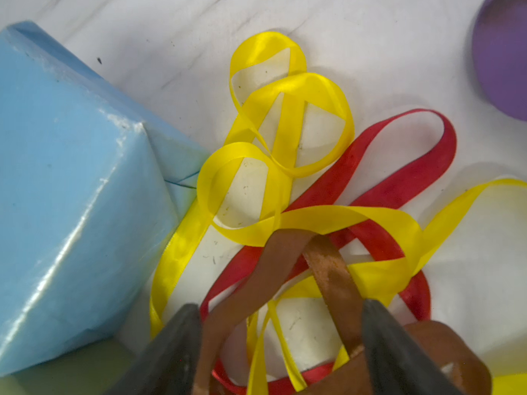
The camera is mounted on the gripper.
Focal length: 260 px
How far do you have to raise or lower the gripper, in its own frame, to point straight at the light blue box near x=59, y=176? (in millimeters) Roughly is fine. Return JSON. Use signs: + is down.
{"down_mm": -30}
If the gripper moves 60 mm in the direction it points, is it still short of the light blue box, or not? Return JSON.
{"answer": false}
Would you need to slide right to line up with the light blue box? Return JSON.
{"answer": false}
